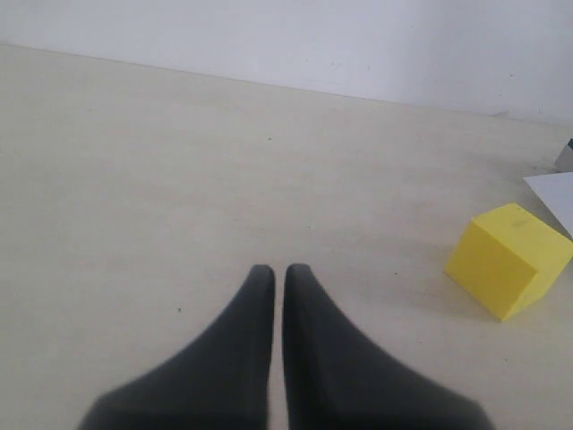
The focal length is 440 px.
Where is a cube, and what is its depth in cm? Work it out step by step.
Location: (508, 260)
Edges: (464, 229), (548, 289)
Size in the image = √((548 − 464)² + (289 − 229)²) = 103 px
Actual size ≈ 8.3 cm
Depth = focal length × actual size / size in the image = 440 × 8.3 / 103 = 35.5 cm
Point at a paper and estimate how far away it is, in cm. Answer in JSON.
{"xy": [555, 193], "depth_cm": 47.3}
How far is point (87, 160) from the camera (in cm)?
44.9
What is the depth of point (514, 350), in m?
0.33
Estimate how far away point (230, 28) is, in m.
0.62
